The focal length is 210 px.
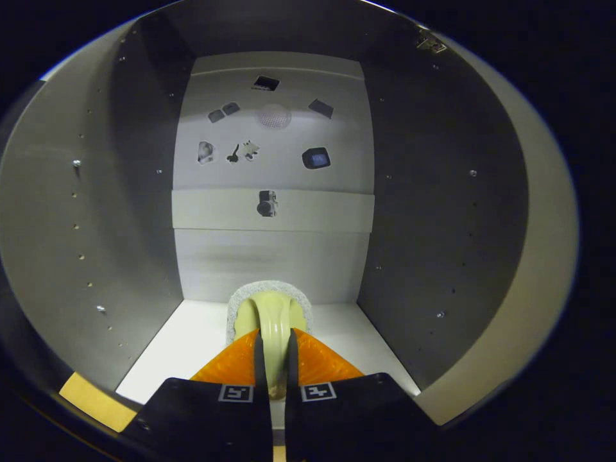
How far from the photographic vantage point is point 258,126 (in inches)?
12.17

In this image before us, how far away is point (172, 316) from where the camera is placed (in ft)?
0.910

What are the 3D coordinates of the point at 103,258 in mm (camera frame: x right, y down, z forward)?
(-197, 29, 131)

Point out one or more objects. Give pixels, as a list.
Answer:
- brush (271,320)
- open cabinet (53,212)

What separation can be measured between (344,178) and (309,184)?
0.063 meters

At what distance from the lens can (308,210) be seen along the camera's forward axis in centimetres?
34.6

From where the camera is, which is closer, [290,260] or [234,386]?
[234,386]

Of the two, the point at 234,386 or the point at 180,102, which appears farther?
the point at 180,102

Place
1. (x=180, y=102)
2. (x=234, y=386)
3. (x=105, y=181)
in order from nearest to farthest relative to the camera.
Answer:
(x=234, y=386), (x=105, y=181), (x=180, y=102)

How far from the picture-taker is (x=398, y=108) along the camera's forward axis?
24.3 cm

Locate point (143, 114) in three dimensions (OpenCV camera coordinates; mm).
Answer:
(-202, -181, 167)

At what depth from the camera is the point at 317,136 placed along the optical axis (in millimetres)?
328

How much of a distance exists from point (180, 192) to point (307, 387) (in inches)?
13.98

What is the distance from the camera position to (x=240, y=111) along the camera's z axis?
29.7 cm

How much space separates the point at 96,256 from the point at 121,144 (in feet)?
0.467

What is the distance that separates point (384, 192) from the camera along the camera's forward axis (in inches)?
12.71

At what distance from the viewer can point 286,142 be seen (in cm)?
32.2

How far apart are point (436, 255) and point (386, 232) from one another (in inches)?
4.63
